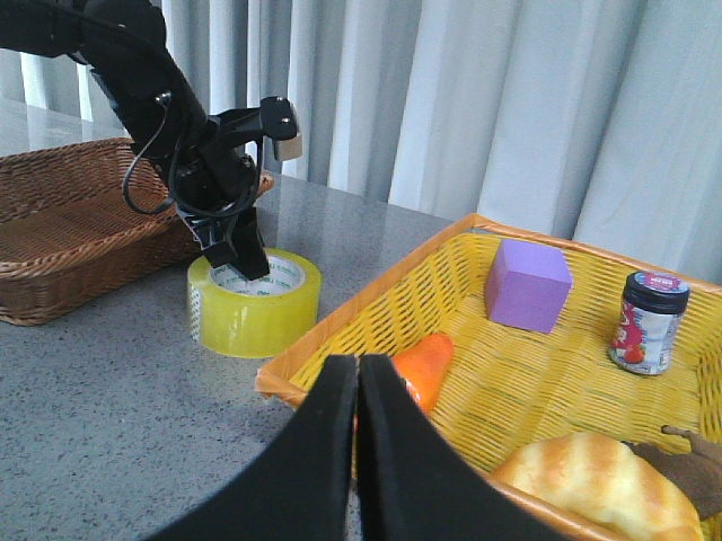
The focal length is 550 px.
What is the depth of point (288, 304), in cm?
44.6
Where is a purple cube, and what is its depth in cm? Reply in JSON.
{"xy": [526, 284], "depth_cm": 49.3}
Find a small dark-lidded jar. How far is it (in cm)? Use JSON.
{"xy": [648, 321], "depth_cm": 45.4}
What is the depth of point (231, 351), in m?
0.438
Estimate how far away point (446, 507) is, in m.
0.061
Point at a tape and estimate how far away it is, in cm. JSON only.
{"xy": [254, 303], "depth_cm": 43.0}
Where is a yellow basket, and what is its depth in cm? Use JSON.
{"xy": [339, 338], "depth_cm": 36.1}
